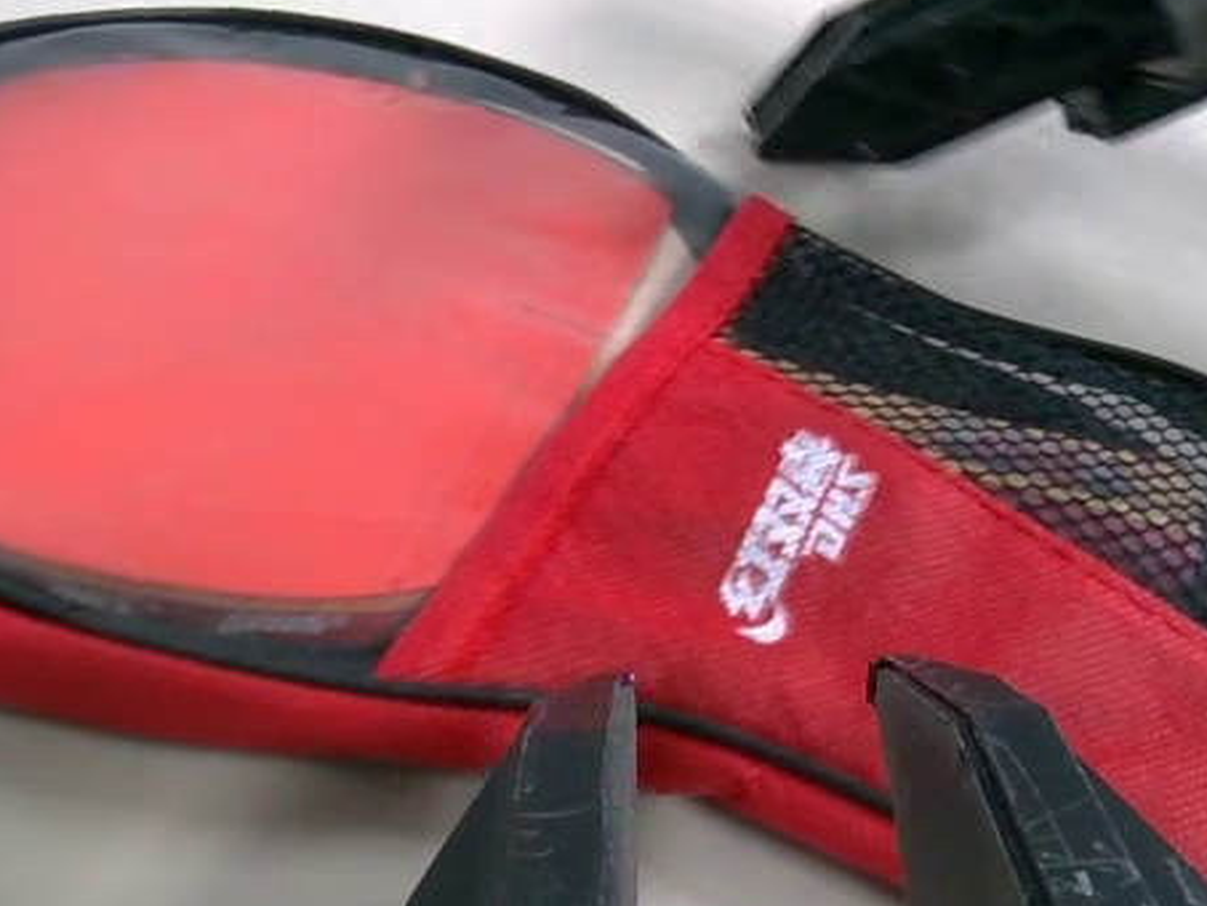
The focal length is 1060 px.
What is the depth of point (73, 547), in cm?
13.8
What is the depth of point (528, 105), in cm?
21.8
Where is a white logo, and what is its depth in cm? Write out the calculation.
Pixel: (811, 507)
Endpoints: (753, 520), (834, 561)
Apparent size = sqrt((834 - 753)^2 + (561 - 520)^2) = 91 px
Real size ≈ 1.3 cm
Distance = focal length * real size / apparent size = 1060 * 1.3 / 91 = 15.1 cm
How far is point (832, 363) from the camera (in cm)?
17.8
